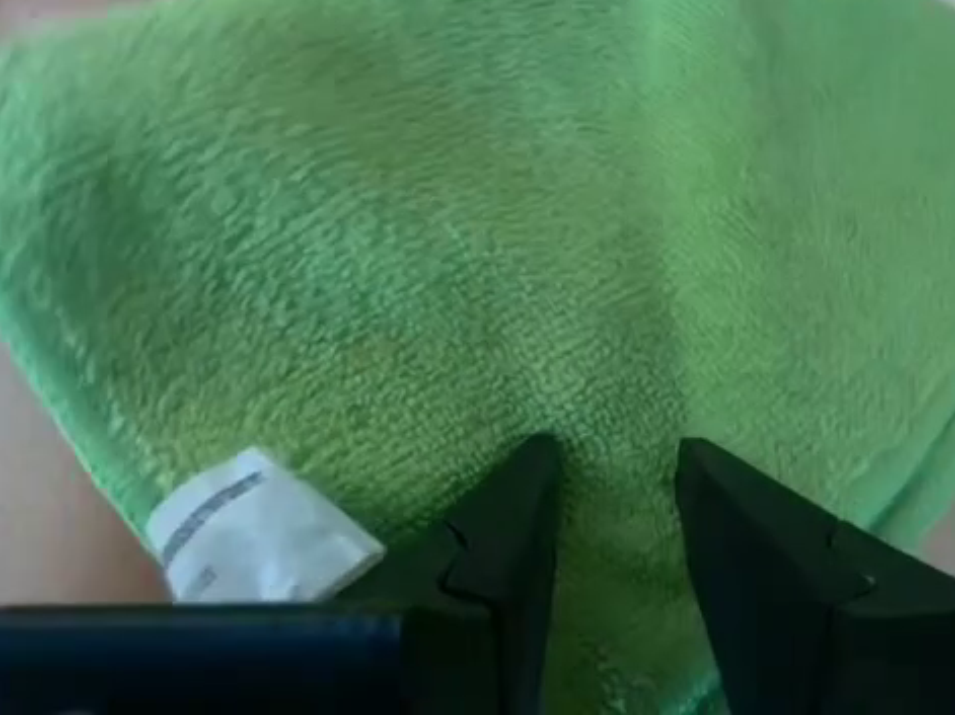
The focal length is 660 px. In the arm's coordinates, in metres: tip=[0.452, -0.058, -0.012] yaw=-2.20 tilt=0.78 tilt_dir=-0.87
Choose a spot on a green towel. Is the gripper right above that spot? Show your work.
Green towel: pixel (582, 248)
Going straight down, the gripper lands at: (626, 470)
Error right in the picture: about -0.007 m
Error up in the picture: about 0.042 m
Picture right, in the arm's axes = (cos(yaw), sin(yaw)) = (cos(-2.20), sin(-2.20)) = (-0.589, -0.808)
Picture up, in the arm's axes = (-sin(yaw), cos(yaw)) = (0.808, -0.589)
Move = error right * picture right + error up * picture up = -0.007 * (-0.589, -0.808) + 0.042 * (0.808, -0.589) = (0.038, -0.019) m
Goal = tip + move = (0.452, -0.058) + (0.038, -0.019) = (0.490, -0.077) m
Distance to move = sqrt(0.038^2 + (-0.019)^2) = 0.042 m
Lined up (within 0.02 m)? 0.042 >= 0.02, so no
